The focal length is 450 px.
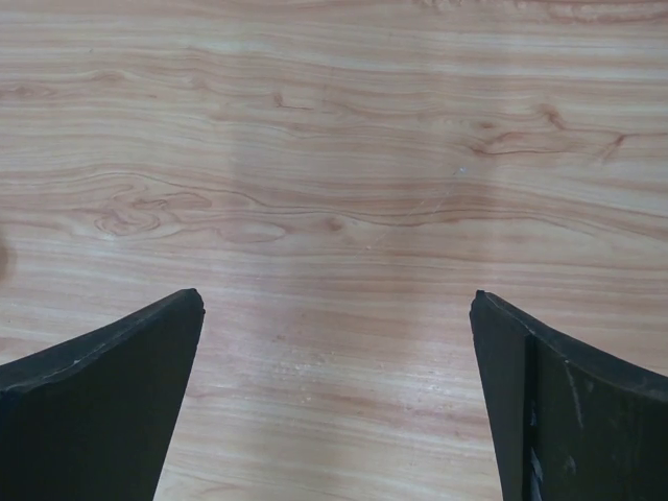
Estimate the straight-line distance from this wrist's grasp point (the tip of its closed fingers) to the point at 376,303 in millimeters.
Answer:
131

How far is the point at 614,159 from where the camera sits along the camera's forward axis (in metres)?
0.248

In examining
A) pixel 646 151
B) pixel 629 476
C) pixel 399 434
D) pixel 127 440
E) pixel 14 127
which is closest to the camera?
pixel 629 476

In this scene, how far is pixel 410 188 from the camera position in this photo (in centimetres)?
26.7

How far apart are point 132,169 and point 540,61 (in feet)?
0.848

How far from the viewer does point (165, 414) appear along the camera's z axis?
12.1 centimetres

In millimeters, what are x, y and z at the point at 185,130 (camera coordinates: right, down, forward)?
(-94, -76, 286)

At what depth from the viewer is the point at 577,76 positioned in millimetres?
247

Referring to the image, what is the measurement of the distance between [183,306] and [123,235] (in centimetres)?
19.2

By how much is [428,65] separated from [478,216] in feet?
0.307

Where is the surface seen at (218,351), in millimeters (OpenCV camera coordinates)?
(-75, 66, 296)

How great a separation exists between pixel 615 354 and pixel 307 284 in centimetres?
18.9

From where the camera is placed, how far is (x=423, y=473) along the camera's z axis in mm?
283

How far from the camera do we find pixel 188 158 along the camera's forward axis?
0.942 ft

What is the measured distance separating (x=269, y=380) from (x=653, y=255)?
0.244 meters

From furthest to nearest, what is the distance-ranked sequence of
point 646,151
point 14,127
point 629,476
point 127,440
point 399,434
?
point 14,127 → point 399,434 → point 646,151 → point 127,440 → point 629,476

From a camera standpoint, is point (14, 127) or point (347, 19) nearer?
point (347, 19)

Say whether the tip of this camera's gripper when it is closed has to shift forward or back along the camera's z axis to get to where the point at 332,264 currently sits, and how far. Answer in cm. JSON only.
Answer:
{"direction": "forward", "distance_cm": 13.0}

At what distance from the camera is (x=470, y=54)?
10.02 inches

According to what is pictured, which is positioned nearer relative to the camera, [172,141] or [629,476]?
[629,476]

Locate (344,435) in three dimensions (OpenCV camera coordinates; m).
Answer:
(0.007, 0.119, 0.289)

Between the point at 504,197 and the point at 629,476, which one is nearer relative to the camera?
the point at 629,476

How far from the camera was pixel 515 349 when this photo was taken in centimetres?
10.5

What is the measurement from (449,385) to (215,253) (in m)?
0.169

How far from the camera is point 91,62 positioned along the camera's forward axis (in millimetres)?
291

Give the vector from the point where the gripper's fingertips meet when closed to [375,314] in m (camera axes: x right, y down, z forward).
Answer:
(0.027, 0.023, 0.128)

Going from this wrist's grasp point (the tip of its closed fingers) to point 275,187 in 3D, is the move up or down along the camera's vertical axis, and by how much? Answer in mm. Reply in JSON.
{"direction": "up", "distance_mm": 56}
